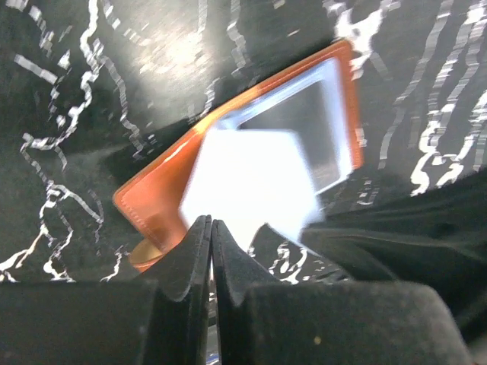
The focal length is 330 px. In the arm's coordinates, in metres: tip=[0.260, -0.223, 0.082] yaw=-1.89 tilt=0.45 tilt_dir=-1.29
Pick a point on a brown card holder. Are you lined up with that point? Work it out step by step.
Brown card holder: at (148, 197)
Where the gripper would land: (175, 162)
Error right in the picture ≈ -0.018 m
Error up in the picture ≈ -0.021 m
Picture right, in the arm's axes = (cos(yaw), sin(yaw)) = (cos(-1.89), sin(-1.89)) = (-0.314, -0.949)
Picture up, in the arm's axes = (-sin(yaw), cos(yaw)) = (0.949, -0.314)
Move = error right × picture right + error up × picture up = -0.018 × (-0.314, -0.949) + (-0.021) × (0.949, -0.314) = (-0.014, 0.024) m
New position = tip + move = (0.260, -0.223) + (-0.014, 0.024) = (0.246, -0.199) m
Length of the move = √((-0.014)² + 0.024²) = 0.028 m
Lined up (within 0.02 m)? 0.028 ≥ 0.02, so no
